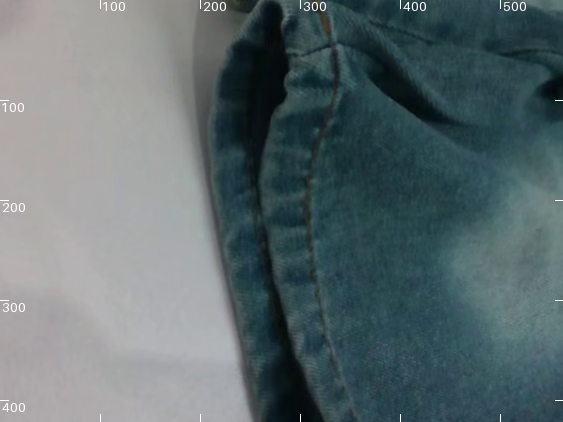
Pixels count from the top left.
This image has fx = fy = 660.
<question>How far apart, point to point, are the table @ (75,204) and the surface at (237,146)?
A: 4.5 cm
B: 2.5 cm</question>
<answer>A</answer>
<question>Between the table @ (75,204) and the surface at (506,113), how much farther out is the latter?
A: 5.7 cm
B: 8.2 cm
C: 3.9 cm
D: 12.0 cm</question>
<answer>B</answer>
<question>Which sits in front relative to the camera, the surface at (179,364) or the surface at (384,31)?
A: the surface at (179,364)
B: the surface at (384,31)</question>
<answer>A</answer>
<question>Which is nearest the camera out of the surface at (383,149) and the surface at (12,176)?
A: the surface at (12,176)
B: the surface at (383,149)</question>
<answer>A</answer>
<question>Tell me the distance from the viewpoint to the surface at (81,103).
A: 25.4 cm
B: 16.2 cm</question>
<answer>B</answer>
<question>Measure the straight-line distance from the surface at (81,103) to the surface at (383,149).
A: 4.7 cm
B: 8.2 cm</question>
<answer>B</answer>
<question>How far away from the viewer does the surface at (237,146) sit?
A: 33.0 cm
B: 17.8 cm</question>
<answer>B</answer>
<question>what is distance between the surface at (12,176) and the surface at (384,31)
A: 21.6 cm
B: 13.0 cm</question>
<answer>B</answer>
